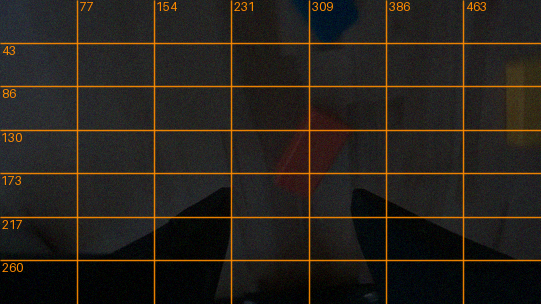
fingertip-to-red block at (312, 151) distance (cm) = 9
